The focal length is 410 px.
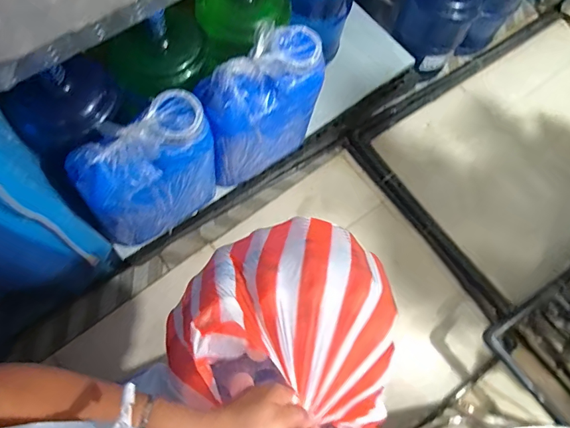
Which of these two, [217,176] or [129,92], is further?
[217,176]

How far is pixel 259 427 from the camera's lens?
1.169 ft

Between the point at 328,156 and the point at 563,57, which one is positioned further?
the point at 563,57

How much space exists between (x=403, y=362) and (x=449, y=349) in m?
0.155

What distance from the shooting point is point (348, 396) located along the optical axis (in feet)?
1.511

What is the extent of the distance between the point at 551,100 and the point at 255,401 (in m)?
1.908

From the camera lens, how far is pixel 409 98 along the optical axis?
170.8 cm

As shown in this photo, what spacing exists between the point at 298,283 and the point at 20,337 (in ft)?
3.609

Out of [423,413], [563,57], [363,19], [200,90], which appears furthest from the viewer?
[563,57]

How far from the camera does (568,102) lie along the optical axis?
5.928 feet

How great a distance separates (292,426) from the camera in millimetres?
375

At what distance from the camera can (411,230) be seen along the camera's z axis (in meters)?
1.545

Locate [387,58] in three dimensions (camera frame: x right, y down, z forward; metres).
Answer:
(0.359, -0.552, 1.498)

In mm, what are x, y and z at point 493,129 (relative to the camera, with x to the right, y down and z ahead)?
(833, -341, 1738)

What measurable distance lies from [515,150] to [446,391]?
3.151ft

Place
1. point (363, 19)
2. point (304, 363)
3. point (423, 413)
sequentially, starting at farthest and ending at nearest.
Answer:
point (363, 19) > point (423, 413) > point (304, 363)

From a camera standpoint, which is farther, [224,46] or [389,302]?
[224,46]

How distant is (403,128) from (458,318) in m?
0.739

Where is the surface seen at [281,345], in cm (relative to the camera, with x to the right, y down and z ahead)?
(-0.6, 14.4, 45.2)

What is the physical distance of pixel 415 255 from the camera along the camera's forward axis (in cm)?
152.3

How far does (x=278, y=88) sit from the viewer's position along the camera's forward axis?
100.3 cm

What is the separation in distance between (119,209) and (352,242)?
23.43 inches

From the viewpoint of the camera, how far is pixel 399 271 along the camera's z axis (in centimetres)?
151.8
